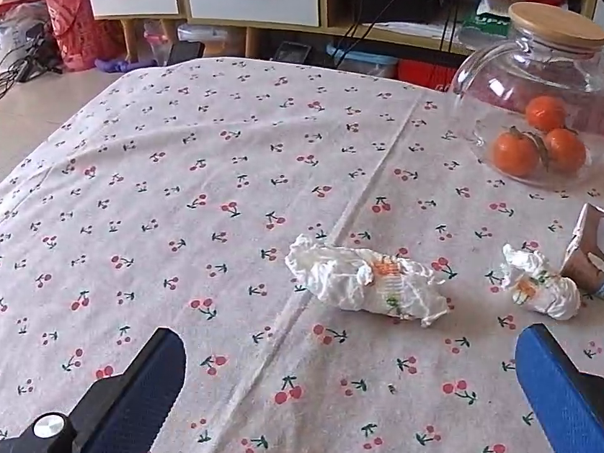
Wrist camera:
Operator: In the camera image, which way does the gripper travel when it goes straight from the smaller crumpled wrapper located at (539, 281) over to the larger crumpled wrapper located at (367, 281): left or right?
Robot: left
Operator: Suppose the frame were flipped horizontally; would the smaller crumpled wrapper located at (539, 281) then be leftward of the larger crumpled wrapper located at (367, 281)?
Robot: yes
